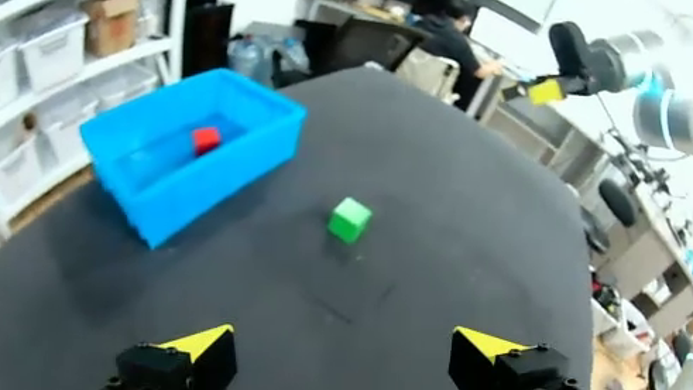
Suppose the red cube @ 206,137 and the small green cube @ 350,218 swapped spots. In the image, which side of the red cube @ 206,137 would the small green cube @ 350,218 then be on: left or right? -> left
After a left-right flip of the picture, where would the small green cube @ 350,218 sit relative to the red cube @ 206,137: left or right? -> left
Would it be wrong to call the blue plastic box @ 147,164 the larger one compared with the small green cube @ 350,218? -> no
